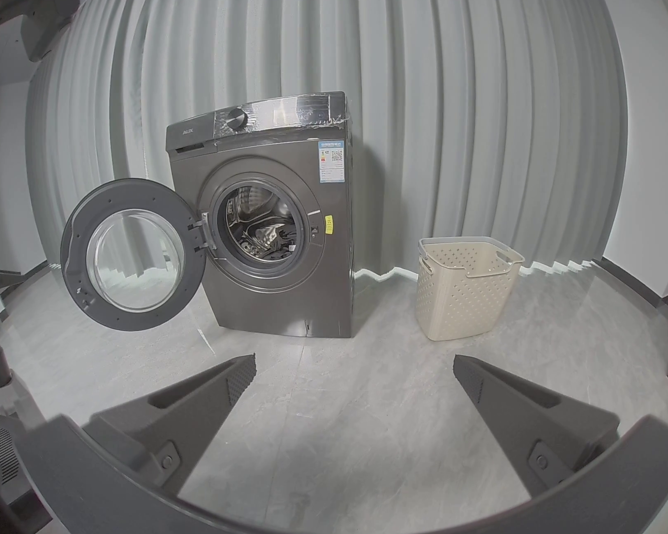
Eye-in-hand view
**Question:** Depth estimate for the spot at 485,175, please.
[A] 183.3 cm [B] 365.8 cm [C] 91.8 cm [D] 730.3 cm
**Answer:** [C] 91.8 cm

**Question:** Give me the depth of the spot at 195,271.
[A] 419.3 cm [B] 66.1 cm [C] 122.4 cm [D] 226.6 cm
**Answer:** [B] 66.1 cm

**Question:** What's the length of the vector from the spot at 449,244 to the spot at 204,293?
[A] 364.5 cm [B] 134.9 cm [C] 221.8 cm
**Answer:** [B] 134.9 cm

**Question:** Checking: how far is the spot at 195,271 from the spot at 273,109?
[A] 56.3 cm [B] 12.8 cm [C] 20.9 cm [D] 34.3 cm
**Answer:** [A] 56.3 cm

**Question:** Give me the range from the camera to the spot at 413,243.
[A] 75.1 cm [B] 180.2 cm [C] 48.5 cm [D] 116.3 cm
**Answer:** [D] 116.3 cm

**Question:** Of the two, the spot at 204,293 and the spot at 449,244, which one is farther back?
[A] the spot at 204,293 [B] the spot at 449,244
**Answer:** [A] the spot at 204,293

